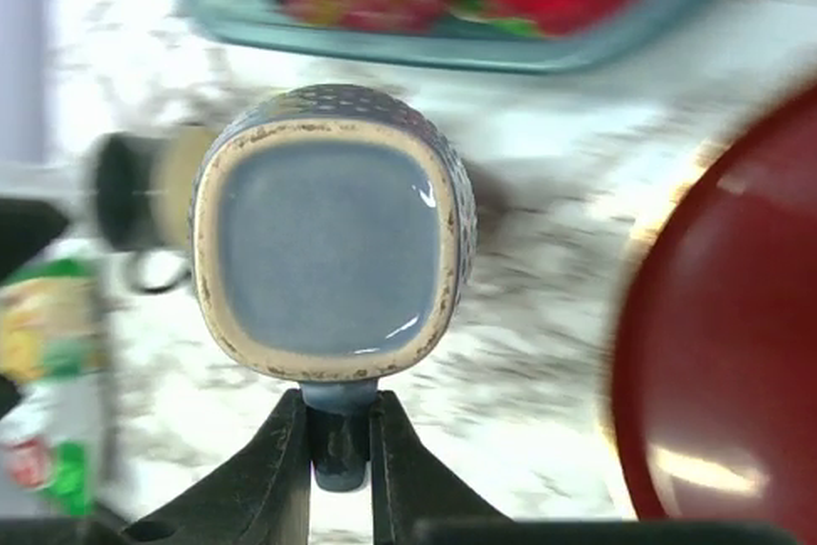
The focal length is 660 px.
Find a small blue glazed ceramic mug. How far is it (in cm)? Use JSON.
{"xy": [335, 207], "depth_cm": 10.3}
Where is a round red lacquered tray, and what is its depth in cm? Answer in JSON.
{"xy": [757, 387], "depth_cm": 30.0}
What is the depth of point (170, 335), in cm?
62.2
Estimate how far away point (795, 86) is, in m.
0.264
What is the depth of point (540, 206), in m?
0.368
